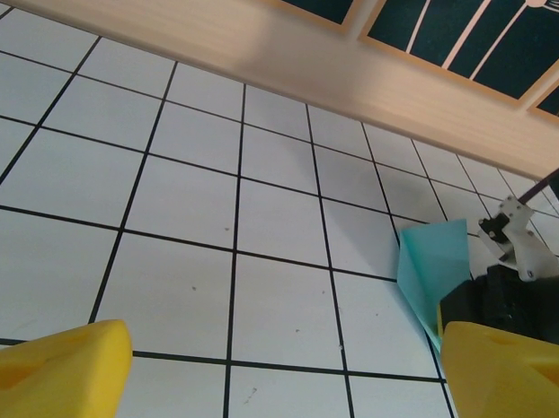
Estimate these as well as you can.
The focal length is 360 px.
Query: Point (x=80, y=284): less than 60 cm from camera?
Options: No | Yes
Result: Yes
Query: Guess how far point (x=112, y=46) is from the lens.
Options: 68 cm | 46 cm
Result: 46 cm
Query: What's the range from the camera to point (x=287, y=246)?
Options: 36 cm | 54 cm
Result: 36 cm
